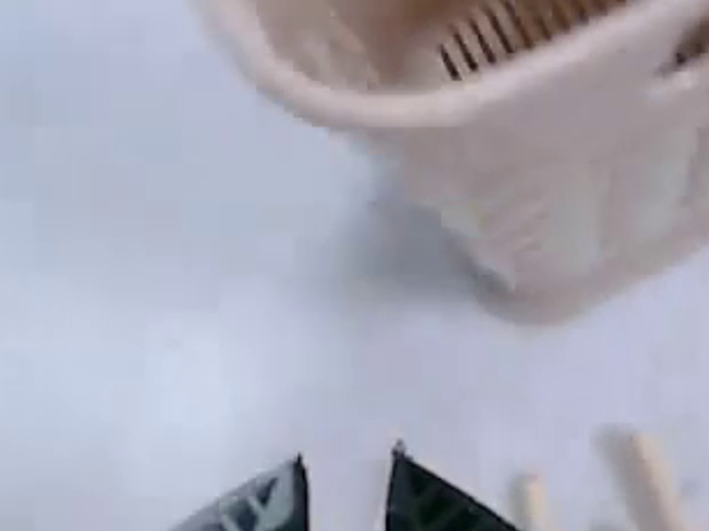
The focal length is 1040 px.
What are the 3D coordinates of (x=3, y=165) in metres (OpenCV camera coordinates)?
(-0.093, -0.027, 0.281)

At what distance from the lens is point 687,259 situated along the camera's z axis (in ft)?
0.767

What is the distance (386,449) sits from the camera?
0.247m

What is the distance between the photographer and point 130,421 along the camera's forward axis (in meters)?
0.265

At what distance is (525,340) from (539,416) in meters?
0.018

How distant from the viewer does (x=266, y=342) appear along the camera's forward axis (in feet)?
0.845

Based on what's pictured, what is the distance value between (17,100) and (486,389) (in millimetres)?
146

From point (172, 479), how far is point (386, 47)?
4.72 inches

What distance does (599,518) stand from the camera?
23.2cm

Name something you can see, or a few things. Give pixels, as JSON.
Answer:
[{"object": "beige perforated basket", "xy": [645, 105]}]

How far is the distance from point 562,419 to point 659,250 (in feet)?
0.145

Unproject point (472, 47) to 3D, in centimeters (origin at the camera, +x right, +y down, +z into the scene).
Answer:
(2.9, -5.3, 25.7)

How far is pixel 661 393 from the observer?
23.2cm

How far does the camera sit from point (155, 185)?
0.269 metres

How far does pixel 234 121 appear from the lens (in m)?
0.265
